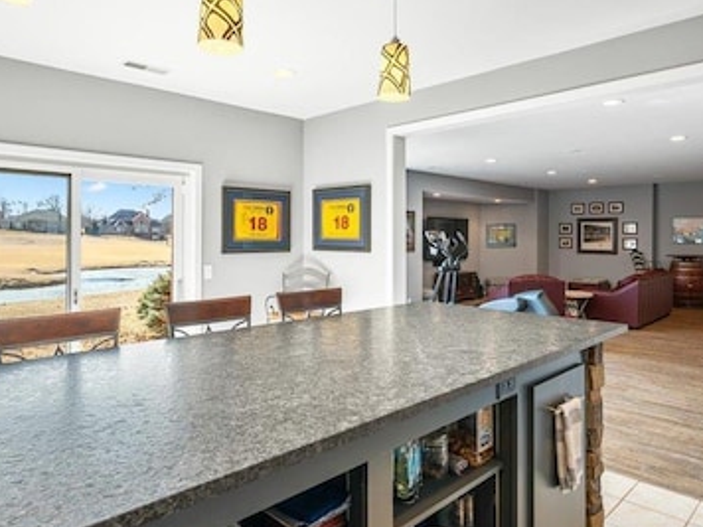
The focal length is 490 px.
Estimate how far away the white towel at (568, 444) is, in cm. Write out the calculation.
Endpoints: (567, 397), (569, 491)
Actual size ~ 31.0 cm
Size in the image = sqrt((569 - 567)**2 + (491 - 397)**2) = 94 px
Depth = focal length * actual size / size in the image = 490 * 31.0 / 94 = 161.6 cm
